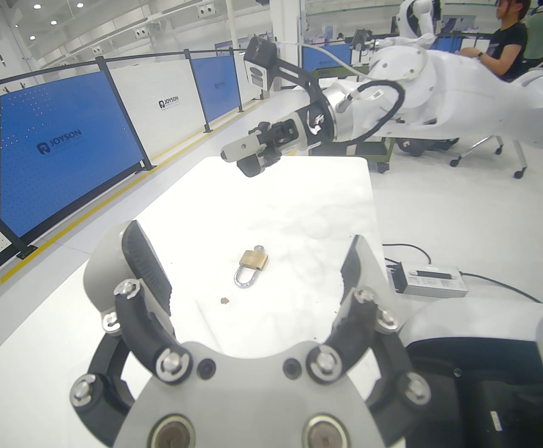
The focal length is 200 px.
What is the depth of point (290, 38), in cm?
399.7
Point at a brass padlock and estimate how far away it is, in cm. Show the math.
Pixel: (255, 260)
Edge pixels: (240, 260), (259, 272)
Apparent span = sqrt((259 - 240)**2 + (272 - 260)**2) = 22 px
True span ~ 4.1 cm
Depth = focal length * true span / apparent span = 200 * 4.1 / 22 = 37.3 cm
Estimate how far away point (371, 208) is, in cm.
44.7
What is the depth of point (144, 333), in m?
0.07
